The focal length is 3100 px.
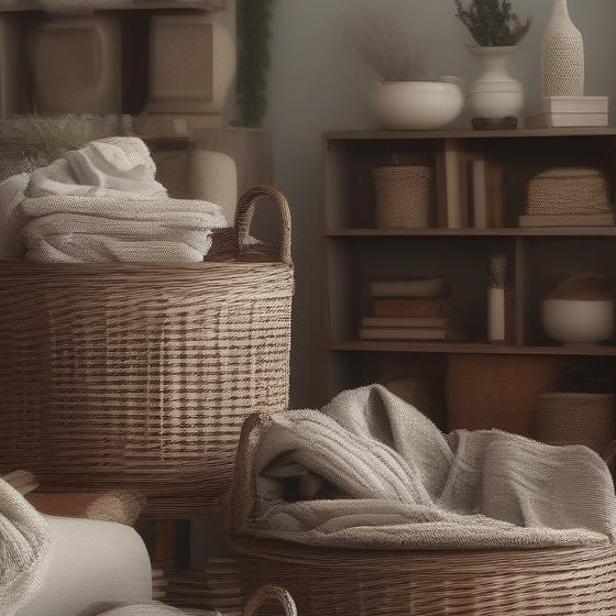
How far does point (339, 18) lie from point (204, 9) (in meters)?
0.36

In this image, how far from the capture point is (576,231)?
23.6 ft

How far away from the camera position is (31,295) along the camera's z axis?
17.7 ft

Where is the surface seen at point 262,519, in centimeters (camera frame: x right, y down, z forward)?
(-7, 34, 502)

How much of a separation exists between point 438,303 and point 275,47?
99 cm

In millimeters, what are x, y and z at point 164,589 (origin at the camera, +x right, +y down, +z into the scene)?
(-268, 525, 5783)

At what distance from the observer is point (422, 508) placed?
481 cm

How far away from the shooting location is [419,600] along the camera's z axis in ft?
15.4

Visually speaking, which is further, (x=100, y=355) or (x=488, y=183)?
(x=488, y=183)

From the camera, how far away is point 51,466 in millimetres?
5467

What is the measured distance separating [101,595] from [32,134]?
1.99 meters

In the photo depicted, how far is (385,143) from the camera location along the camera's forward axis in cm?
780

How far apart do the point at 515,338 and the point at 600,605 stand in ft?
8.41

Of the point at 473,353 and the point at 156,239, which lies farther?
the point at 473,353

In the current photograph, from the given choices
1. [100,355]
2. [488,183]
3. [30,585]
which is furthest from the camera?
[488,183]

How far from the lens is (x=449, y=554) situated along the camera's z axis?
15.4 feet

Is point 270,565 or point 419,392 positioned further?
point 419,392

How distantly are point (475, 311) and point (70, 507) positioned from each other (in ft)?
9.51

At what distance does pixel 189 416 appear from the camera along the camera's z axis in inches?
216

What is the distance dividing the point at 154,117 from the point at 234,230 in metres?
2.09

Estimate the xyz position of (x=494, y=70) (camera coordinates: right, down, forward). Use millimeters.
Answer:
(447, -568, 7465)

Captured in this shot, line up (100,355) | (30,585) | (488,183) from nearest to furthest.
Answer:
(30,585) → (100,355) → (488,183)

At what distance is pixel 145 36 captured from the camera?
8270 mm
